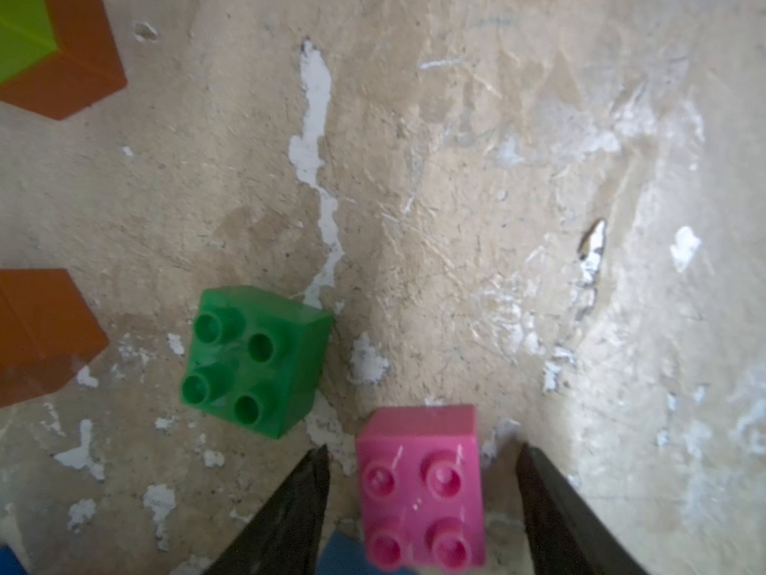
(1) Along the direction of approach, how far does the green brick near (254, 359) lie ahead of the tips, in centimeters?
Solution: 0.7 cm
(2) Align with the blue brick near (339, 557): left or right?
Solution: left
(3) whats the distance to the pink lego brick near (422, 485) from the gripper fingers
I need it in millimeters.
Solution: 13 mm
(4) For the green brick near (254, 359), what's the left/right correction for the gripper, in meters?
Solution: 0.046 m left
